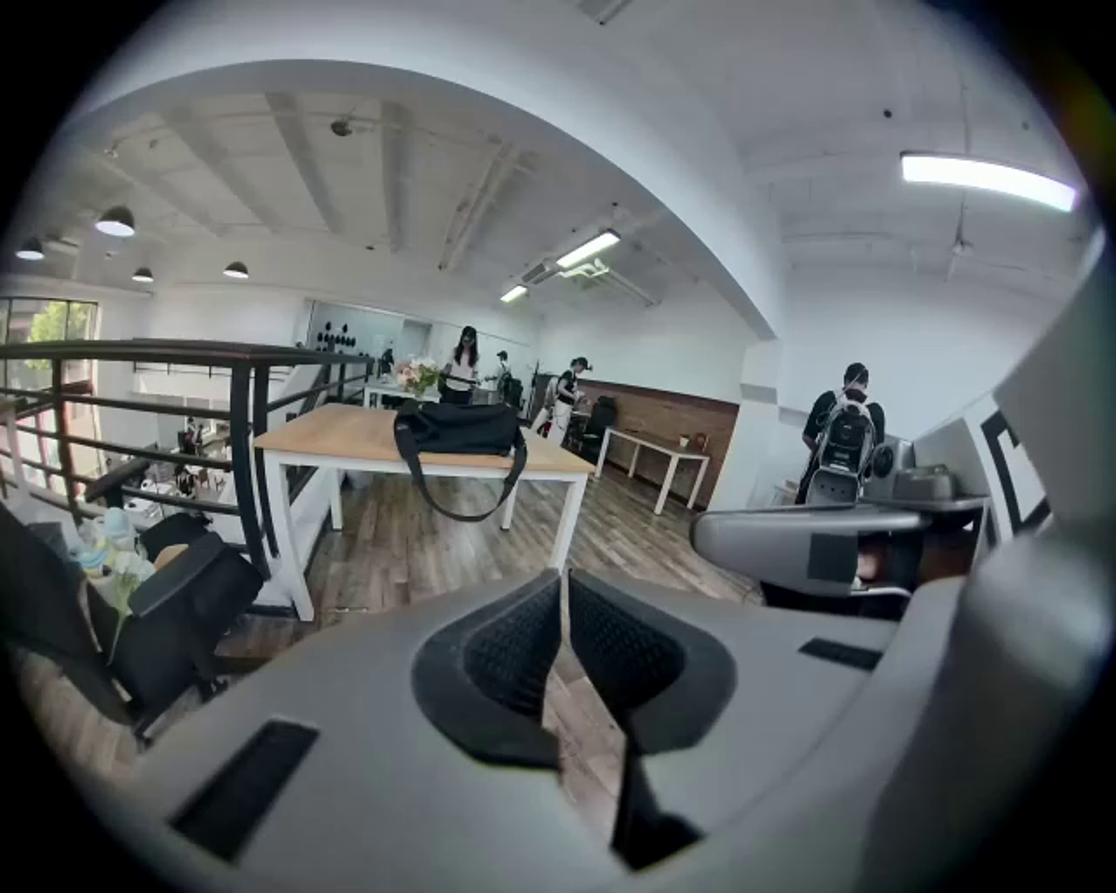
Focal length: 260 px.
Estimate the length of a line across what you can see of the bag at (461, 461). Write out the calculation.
Physical span ≈ 39.1 cm
Edge pixels: (403, 459), (523, 465)
Span in the image = sqrt((523 - 403)^2 + (465 - 459)^2) = 120 px
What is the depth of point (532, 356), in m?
6.411
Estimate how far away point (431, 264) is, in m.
4.981
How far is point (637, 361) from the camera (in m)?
3.891
